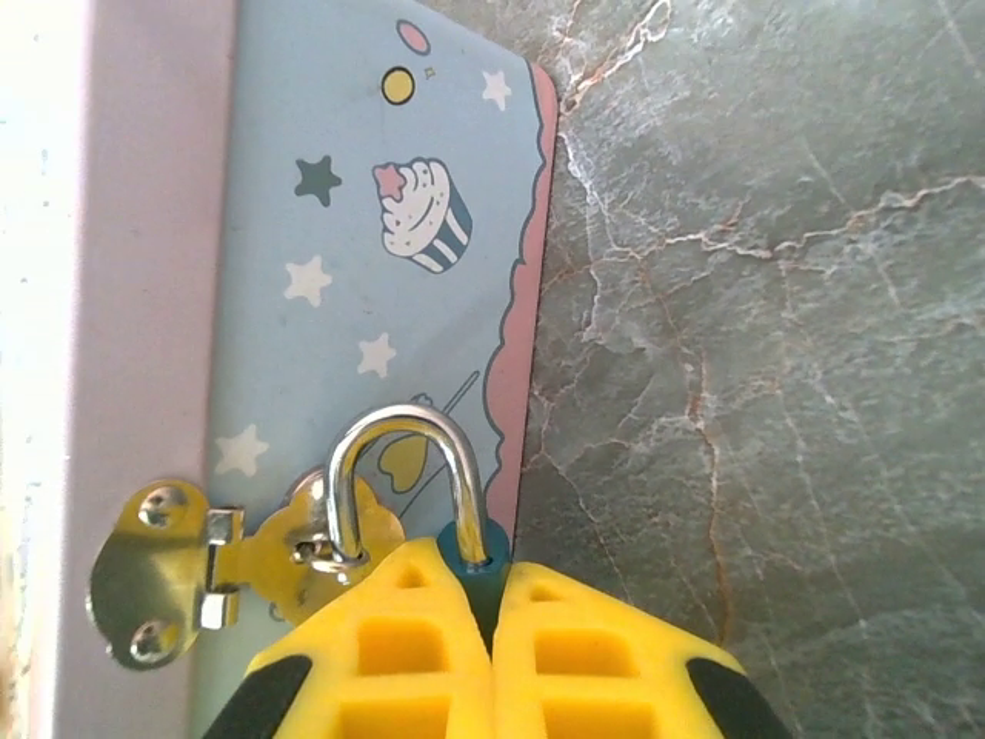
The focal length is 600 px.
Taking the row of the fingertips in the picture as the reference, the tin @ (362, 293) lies above it.
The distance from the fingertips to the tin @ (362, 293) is 2.0 inches.
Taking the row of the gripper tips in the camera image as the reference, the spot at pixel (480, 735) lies below it.
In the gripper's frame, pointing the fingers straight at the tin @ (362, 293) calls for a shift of 0.8 inches to the left and 1.7 inches up.
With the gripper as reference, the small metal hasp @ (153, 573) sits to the left.
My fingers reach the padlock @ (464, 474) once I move 0.2 inches to the left, 0.8 inches up and 0.1 inches forward.
